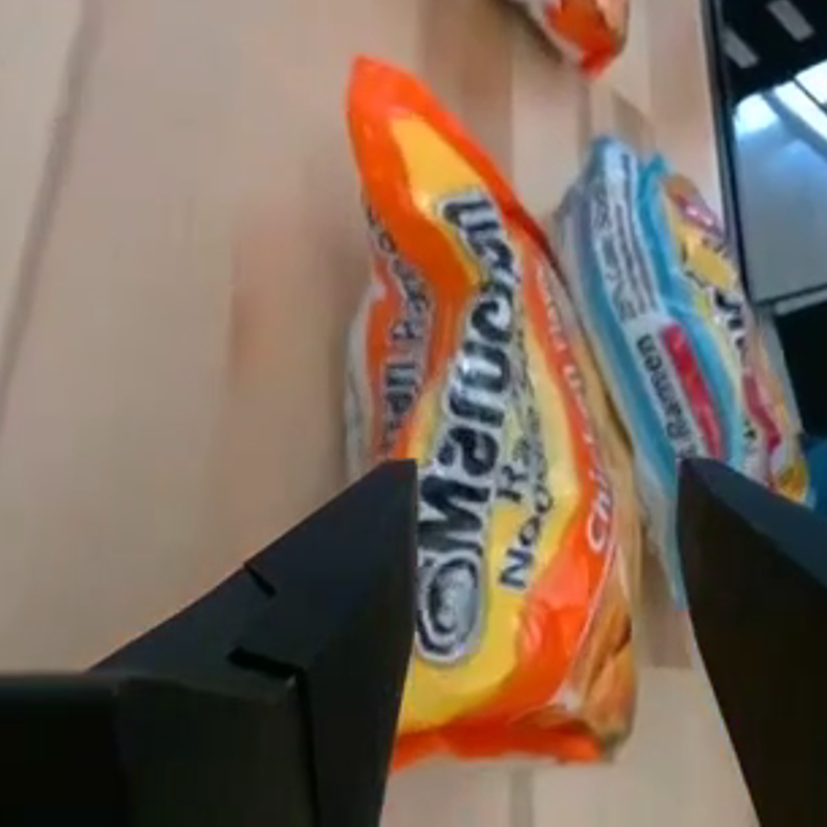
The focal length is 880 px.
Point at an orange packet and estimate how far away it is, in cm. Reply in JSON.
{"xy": [486, 527], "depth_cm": 16.2}
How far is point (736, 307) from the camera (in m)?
0.269
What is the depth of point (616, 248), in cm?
24.2
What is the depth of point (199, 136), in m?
0.193
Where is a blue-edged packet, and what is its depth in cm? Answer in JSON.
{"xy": [692, 367], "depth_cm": 23.4}
